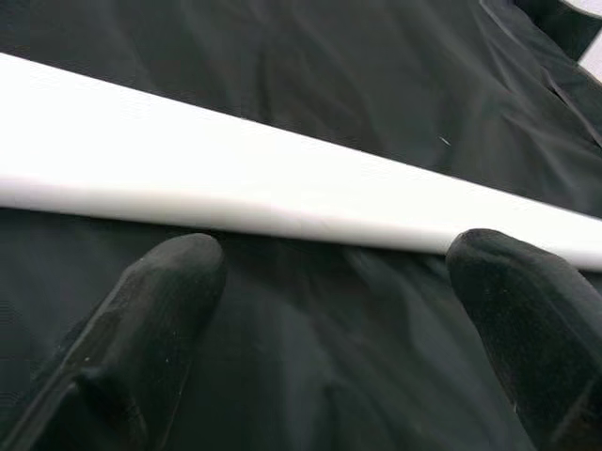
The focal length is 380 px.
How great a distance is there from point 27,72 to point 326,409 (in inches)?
5.24

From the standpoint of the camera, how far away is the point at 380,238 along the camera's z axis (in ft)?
0.514

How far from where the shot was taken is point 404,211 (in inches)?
6.30

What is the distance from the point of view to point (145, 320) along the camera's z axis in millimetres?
64

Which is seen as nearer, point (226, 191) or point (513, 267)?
point (513, 267)

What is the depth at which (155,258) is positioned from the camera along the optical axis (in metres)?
0.074

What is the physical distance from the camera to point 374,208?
154mm

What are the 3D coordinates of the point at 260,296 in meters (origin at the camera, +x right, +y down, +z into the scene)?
(-0.015, 0.024, 0.131)

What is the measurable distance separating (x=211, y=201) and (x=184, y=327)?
5.8 centimetres

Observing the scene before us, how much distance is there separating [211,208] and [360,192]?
59mm

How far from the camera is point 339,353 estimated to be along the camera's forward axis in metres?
0.130

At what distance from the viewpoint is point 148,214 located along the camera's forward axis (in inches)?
4.80

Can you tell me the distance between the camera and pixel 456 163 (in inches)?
9.12

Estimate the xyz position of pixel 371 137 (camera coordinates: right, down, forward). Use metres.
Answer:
(0.037, -0.048, 0.206)

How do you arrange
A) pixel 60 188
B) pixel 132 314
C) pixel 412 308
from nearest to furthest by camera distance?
pixel 132 314 < pixel 60 188 < pixel 412 308

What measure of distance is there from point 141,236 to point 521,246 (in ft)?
0.355

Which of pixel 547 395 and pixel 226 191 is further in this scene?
pixel 226 191

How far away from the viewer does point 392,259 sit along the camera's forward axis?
0.530 feet

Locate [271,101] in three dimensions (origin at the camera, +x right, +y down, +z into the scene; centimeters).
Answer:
(-1.6, -6.1, 18.6)

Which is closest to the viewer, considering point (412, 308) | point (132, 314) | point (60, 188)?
point (132, 314)

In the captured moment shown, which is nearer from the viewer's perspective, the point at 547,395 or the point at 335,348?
the point at 547,395

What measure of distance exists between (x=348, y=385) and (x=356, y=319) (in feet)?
0.077

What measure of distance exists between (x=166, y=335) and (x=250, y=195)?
68 millimetres
